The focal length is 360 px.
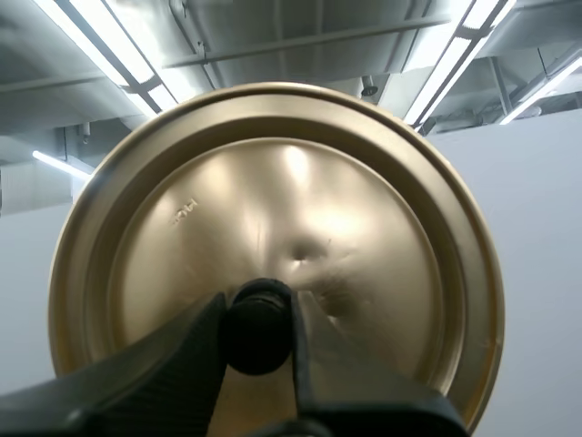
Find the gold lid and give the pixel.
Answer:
[274,201]

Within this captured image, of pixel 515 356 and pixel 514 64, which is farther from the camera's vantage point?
pixel 514 64

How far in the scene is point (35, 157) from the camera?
3.472m

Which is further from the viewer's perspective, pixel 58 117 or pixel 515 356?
pixel 58 117

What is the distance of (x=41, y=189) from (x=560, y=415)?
13.904 ft

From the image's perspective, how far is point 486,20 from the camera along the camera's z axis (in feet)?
5.935

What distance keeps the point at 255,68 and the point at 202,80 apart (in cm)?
34.6

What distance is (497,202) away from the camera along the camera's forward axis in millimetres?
352

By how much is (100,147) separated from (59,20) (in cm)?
201.0

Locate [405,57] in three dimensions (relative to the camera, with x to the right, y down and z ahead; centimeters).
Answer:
(66.6, -98.9, 217.6)

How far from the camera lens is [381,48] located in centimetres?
208.0

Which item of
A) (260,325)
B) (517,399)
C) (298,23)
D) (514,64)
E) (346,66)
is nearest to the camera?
(260,325)

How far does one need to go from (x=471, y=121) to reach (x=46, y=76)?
3.914 m

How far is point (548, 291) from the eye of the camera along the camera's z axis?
0.333 m

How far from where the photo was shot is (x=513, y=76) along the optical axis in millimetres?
3363

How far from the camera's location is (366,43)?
6.646ft

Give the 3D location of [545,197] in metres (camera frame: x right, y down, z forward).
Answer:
(0.247, -0.020, 0.349)

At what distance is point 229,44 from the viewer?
6.366 ft
